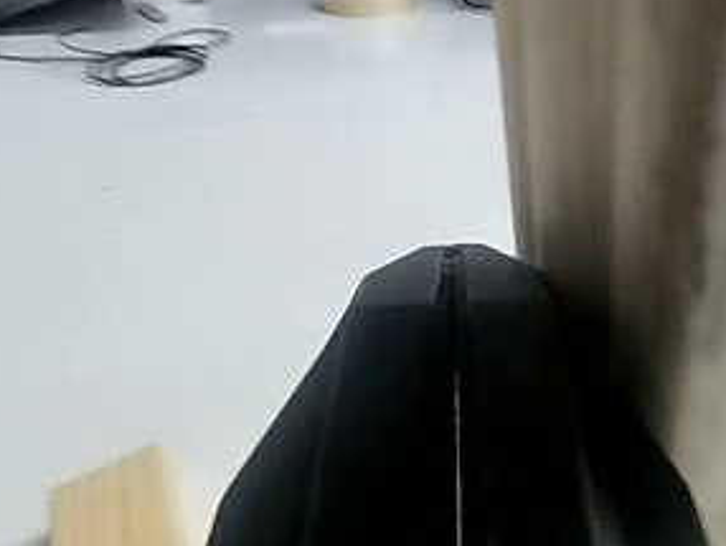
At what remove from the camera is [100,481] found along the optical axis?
25.8 cm

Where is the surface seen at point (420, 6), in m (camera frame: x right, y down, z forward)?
(0.070, -0.326, 0.914)

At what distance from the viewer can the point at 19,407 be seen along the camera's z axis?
0.318 metres

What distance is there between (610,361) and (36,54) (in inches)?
29.99

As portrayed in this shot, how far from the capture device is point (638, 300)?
6.9cm

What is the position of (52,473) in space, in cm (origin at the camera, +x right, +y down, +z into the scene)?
(-10.8, 6.9, 28.8)

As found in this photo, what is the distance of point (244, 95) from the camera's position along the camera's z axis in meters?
0.640

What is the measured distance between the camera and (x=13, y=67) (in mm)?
698

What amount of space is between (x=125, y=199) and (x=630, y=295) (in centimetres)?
43.7

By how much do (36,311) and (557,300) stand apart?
1.104ft

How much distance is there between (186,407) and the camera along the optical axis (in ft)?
1.035

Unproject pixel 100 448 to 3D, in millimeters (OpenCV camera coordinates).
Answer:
(-95, 63, 299)

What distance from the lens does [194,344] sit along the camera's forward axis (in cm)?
35.0

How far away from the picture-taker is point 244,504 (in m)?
0.066

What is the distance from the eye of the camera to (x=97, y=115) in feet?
1.952
